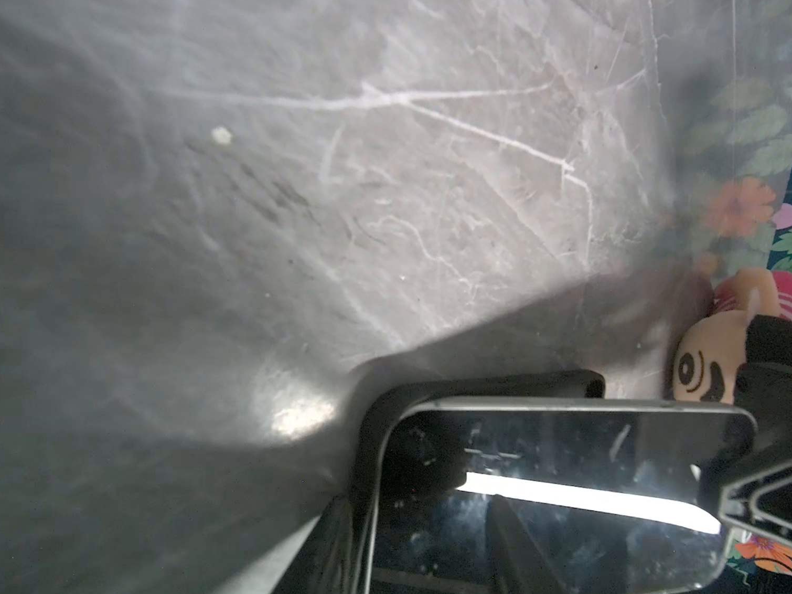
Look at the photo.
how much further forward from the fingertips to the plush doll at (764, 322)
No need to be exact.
15 cm

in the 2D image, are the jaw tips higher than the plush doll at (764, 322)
no

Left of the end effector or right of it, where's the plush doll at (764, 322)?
right

